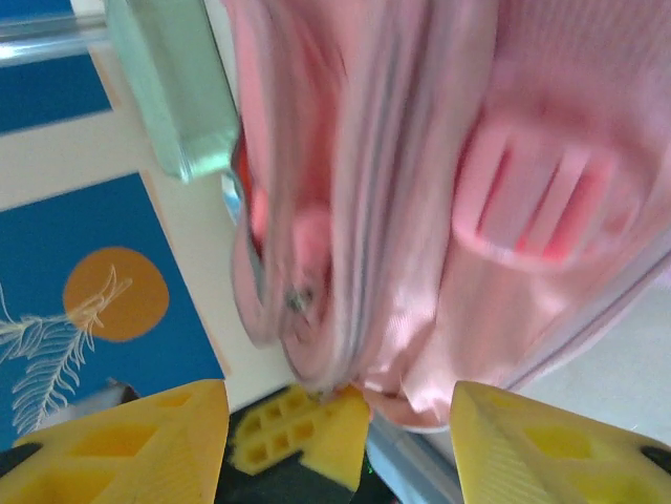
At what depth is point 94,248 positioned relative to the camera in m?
0.69

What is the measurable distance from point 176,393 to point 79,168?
0.73 m

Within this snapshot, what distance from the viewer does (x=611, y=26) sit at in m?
0.09

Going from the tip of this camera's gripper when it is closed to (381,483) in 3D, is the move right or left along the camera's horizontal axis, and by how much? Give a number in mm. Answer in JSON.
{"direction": "right", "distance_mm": 63}

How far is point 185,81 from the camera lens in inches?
19.68

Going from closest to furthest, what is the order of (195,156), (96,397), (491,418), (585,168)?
(491,418) → (585,168) → (96,397) → (195,156)

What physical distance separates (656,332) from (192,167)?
50.1cm

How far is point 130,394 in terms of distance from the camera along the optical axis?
0.18m

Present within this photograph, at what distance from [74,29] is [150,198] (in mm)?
285

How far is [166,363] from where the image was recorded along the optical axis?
29.11 inches

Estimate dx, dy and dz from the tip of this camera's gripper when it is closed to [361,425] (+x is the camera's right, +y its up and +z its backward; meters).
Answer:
(0.012, -0.050, -0.103)

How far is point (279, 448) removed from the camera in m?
0.18

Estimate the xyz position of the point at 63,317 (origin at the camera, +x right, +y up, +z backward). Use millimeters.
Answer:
(-443, -111, -672)

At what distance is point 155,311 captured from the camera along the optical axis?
73.0 centimetres

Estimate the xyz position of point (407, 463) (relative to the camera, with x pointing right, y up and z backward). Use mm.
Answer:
(72, -205, -392)

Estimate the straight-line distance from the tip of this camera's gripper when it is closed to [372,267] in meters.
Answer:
0.04

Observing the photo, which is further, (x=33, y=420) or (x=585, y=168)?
(x=33, y=420)

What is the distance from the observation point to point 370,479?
543 millimetres

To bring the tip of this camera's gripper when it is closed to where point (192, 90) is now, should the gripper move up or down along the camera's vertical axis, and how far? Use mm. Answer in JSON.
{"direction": "up", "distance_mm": 231}

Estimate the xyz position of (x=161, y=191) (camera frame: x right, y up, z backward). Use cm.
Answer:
(-30.3, 10.5, -73.0)

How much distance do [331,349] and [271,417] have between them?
7.0 centimetres

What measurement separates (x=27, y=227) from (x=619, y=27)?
784 millimetres

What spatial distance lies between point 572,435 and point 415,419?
0.13 meters

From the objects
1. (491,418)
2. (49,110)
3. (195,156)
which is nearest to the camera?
(491,418)

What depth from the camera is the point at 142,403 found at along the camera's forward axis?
7.8 cm

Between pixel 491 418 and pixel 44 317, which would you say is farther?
pixel 44 317

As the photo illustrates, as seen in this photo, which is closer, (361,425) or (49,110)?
(361,425)
